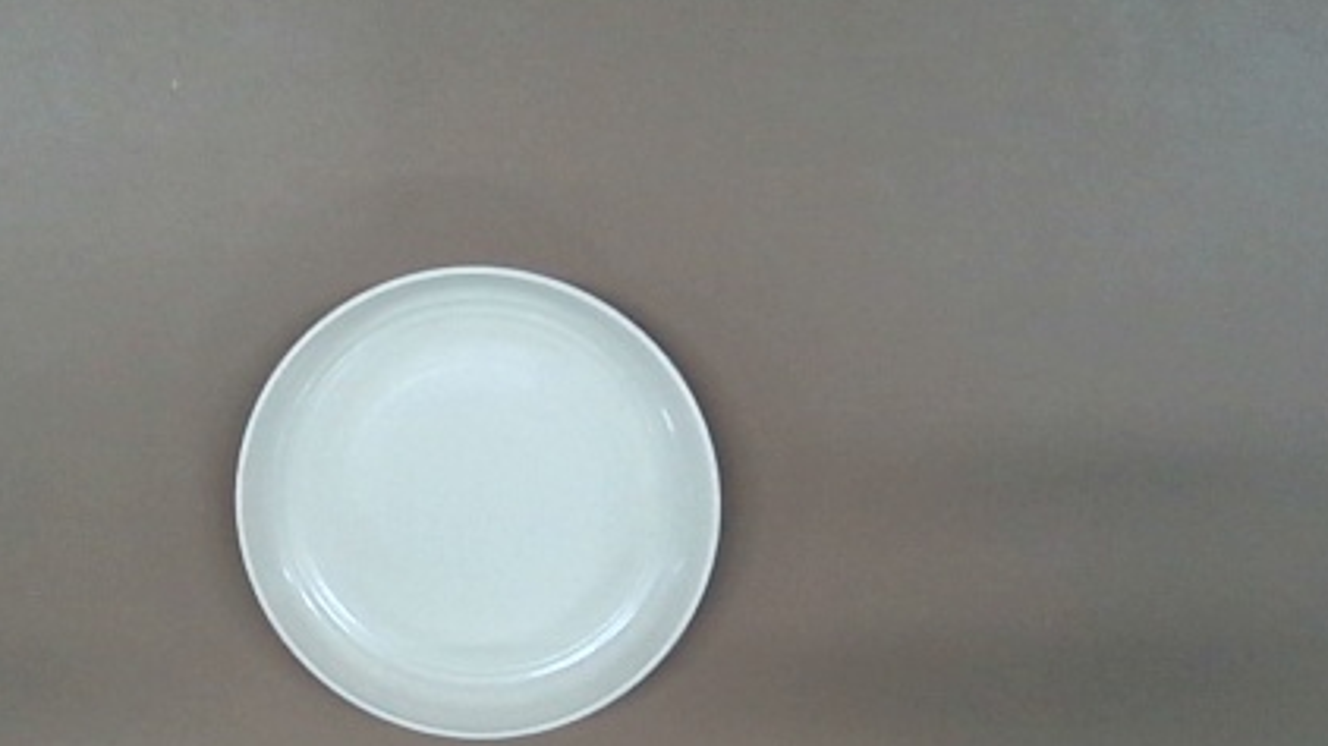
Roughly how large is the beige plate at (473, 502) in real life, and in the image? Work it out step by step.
Actual span ≈ 20.0 cm
Opposite edges: (234, 503), (722, 503)
Apparent span = 722 − 234 = 488 px
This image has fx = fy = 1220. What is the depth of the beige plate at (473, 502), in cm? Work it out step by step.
Distance from the camera = focal length × actual span ÷ apparent span = 1220 × 20.0 ÷ 488 = 50.0 cm
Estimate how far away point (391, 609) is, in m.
0.532
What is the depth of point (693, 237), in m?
0.489
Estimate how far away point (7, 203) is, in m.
0.503
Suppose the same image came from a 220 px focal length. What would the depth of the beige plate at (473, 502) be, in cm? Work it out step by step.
Distance from the camera = focal length × actual span ÷ apparent span = 220 × 20.0 ÷ 488 = 9.0 cm
